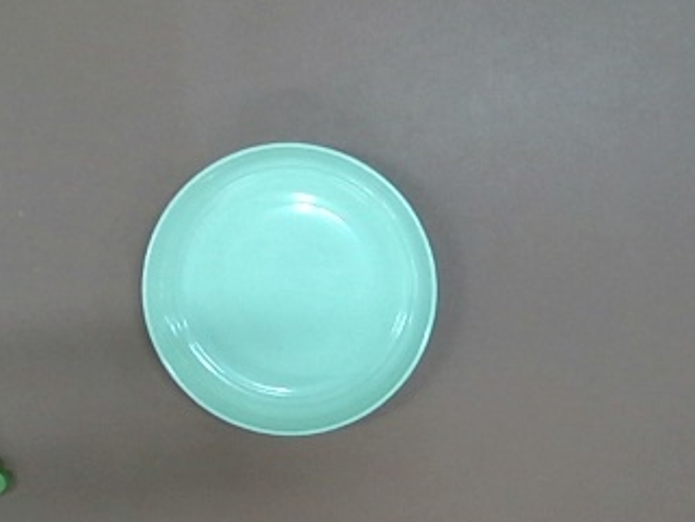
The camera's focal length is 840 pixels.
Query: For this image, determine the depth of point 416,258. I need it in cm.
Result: The camera is 57.3 cm from point 416,258.
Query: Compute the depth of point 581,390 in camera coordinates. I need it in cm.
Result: About 59.5 cm from the camera.
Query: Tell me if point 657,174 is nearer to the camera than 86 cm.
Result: Yes.
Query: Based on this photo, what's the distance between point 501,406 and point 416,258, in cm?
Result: Roughly 12.5 cm.
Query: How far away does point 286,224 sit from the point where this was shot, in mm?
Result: Around 583 mm.
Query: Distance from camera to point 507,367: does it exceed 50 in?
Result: No.
